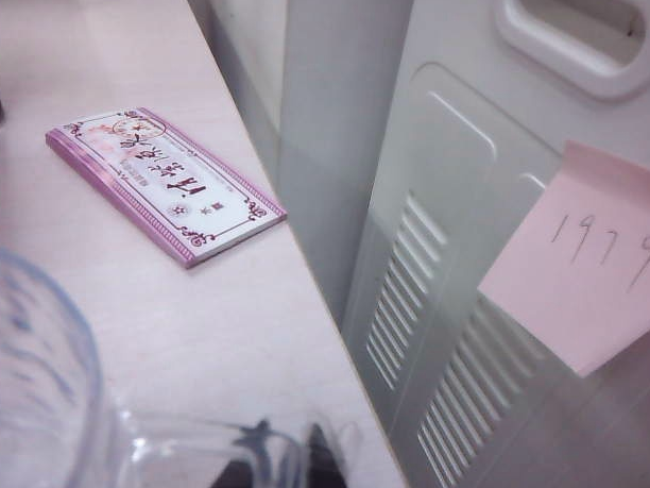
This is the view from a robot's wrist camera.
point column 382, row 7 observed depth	30.9 cm.
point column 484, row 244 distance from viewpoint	26.3 cm.
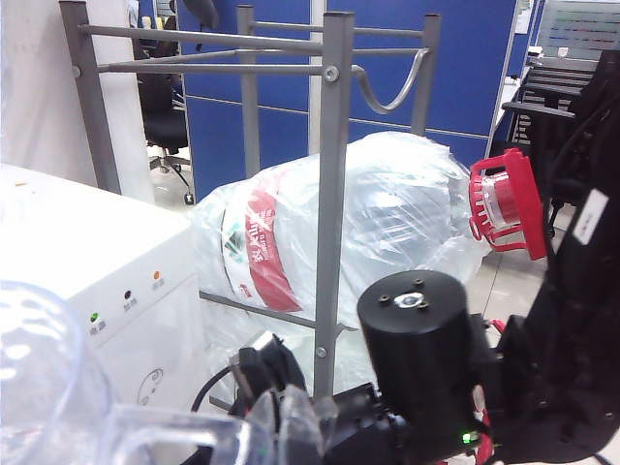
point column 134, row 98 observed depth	60.0 cm.
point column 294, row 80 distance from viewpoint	161.4 cm.
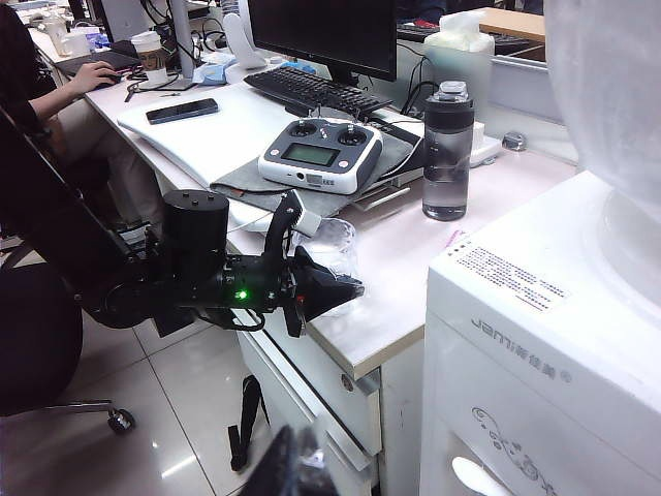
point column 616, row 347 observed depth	24.8 cm.
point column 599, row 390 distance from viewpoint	24.4 cm.
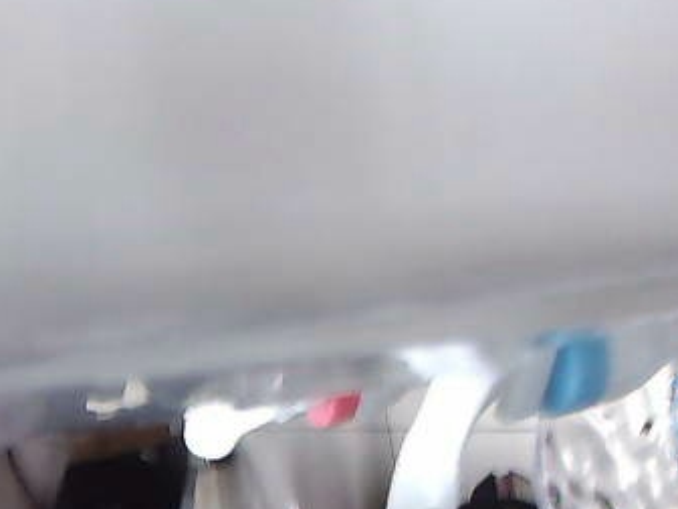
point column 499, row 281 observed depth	7.7 cm.
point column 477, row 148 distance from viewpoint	7.4 cm.
